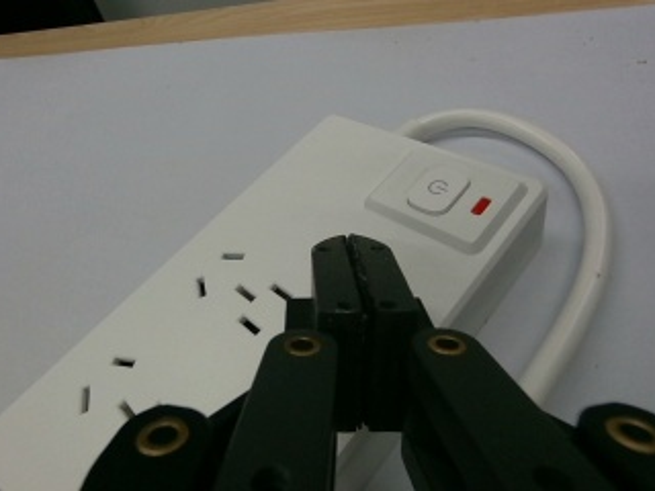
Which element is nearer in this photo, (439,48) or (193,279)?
(193,279)

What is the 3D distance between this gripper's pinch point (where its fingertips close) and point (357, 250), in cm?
1.6

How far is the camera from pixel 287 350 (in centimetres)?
6.9

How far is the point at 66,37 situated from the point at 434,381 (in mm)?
524

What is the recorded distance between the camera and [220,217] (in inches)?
5.95

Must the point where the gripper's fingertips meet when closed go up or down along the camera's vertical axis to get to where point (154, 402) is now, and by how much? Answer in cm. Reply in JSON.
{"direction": "down", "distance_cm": 3.4}

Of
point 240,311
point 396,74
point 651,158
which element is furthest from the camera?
point 396,74

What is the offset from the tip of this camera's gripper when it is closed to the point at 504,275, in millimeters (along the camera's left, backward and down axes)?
(-45, -13, 2)

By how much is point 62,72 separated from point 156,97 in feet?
0.416

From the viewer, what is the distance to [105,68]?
12.57 inches

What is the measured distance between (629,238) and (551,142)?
0.043 meters

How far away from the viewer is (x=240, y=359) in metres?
0.115

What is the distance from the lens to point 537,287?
5.30 inches

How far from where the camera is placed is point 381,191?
13.7cm

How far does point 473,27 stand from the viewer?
0.229 m

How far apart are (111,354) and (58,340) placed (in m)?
0.059

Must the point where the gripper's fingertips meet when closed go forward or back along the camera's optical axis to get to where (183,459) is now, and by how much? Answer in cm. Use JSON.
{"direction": "back", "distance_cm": 6.1}

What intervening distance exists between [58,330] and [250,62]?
0.599ft

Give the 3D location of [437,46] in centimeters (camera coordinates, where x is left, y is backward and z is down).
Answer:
(-5.5, -22.6, -10.1)

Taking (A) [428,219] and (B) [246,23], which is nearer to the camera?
(A) [428,219]

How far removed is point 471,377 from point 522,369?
0.222 feet

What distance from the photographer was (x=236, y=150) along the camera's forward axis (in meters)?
0.215

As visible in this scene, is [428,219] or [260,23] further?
[260,23]

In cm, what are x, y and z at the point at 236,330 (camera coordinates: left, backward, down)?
(2.5, -12.1, 2.3)

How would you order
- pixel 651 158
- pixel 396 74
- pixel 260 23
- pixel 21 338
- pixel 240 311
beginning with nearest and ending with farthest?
pixel 240 311
pixel 651 158
pixel 21 338
pixel 396 74
pixel 260 23

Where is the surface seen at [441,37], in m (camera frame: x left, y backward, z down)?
(-0.058, -0.230, -0.107)

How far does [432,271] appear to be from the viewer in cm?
11.8
